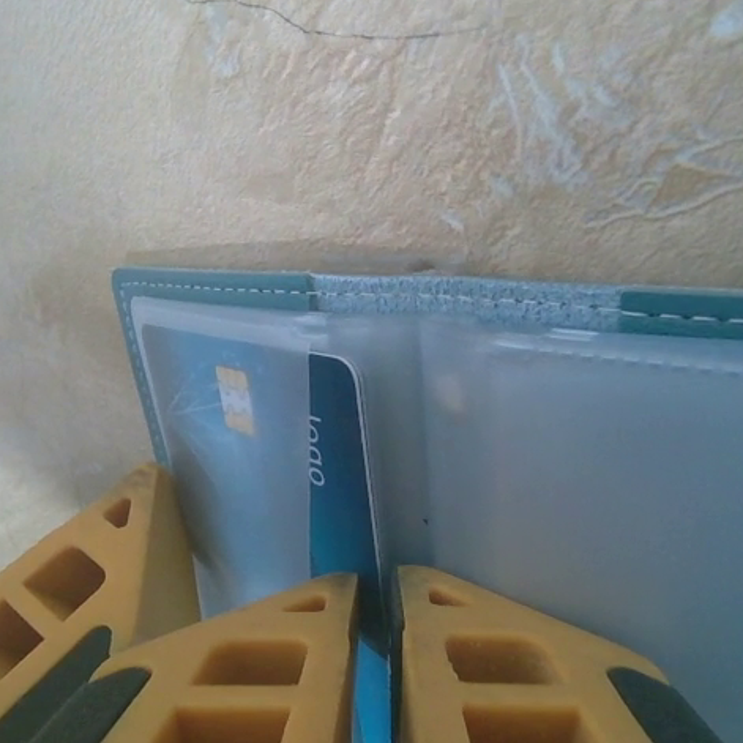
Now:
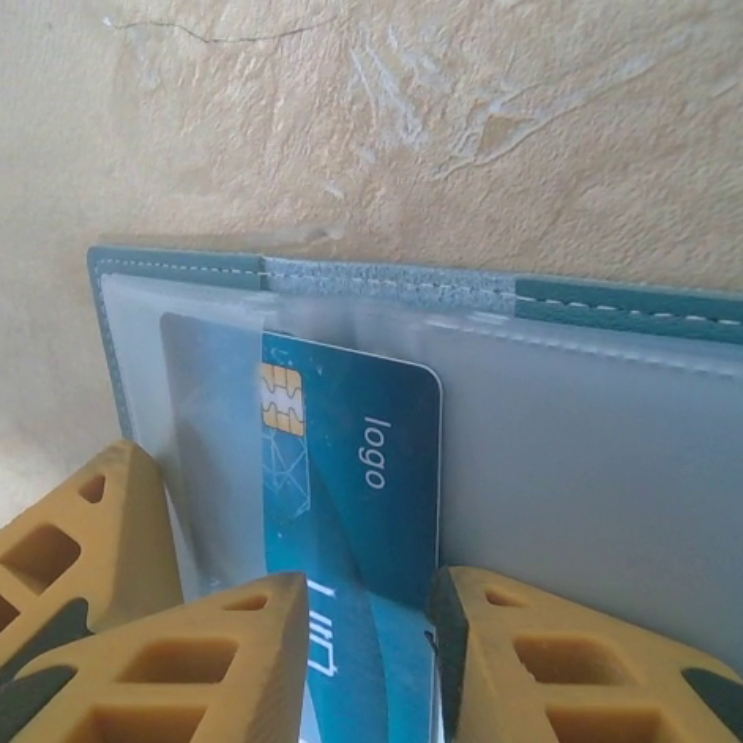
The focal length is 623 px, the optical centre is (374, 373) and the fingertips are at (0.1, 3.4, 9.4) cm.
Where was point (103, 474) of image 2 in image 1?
[128, 497]
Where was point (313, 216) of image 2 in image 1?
[419, 246]
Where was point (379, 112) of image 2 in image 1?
[526, 142]
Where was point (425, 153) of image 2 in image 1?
[580, 196]
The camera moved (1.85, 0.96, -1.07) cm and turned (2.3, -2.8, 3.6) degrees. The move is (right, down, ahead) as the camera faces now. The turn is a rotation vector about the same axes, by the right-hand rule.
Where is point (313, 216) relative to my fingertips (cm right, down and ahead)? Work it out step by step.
Match in image 1: (419, 246)
Lens distortion: small
With the camera's turn undone = (419, 246) rotated by (-2.3, 2.8, -3.6) degrees = (442, 268)
Shift in x = 442 − 313 = 129 px
Pixels from centre = 442 − 374 = 68 px
Depth = (focal length × move right − pixels from centre × move ahead) / shift = (623 × 1.85 − 68 × (-1.07)) / 129 = (1152.55 − (-72.76)) / 129 = 1225.31 / 129 = 9.5 cm
Right of the camera = (x − centre x) × depth / focal length = (313 − 374) × 9.5 / 623 = -0.9 cm
Down from the camera = (y − centre y) × depth / focal length = (216 − 373) × 9.5 / 623 = -2.4 cm
From the fingertips = (right, down, depth) − fingertips = (-0.9, -2.4, 9.5) − (0.1, 3.4, 9.4) = (-1.0, -5.8, 0.1) cm
Between the fingers? no
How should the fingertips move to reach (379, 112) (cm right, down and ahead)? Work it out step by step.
Match in image 1: (526, 142)
Lens distortion: small
With the camera's turn undone = (526, 142) rotated by (-2.3, 2.8, -3.6) degrees = (542, 157)
Shift in x = 542 − 379 = 163 px
Pixels from centre = 542 − 374 = 168 px
Depth = (focal length × move right − pixels from centre × move ahead) / shift = (623 × 1.85 − 168 × (-1.07)) / 163 = (1152.55 − (-179.76)) / 163 = 1332.31 / 163 = 8.2 cm
Right of the camera = (x − centre x) × depth / focal length = (379 − 374) × 8.2 / 623 = 0.1 cm
Down from the camera = (y − centre y) × depth / focal length = (112 − 373) × 8.2 / 623 = -3.4 cm
From the fingertips = (right, down, depth) − fingertips = (0.1, -3.4, 8.2) − (0.1, 3.4, 9.4) = (0.0, -6.8, -1.2) cm
Between the fingers? no
